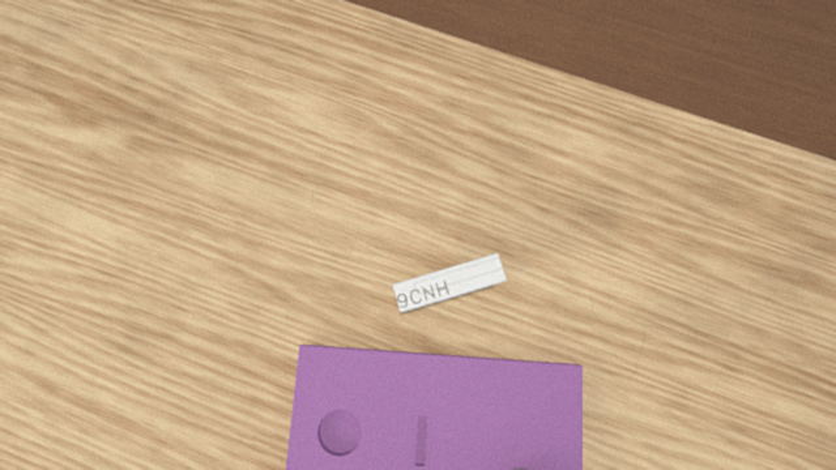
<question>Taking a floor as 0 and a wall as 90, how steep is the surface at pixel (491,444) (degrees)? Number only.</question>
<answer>0</answer>
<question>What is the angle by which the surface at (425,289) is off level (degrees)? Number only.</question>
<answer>0</answer>
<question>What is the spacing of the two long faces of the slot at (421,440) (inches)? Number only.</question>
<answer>0.3</answer>
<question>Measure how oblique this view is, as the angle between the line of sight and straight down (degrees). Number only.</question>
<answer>10</answer>
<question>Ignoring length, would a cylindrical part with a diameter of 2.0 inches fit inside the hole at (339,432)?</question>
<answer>no</answer>
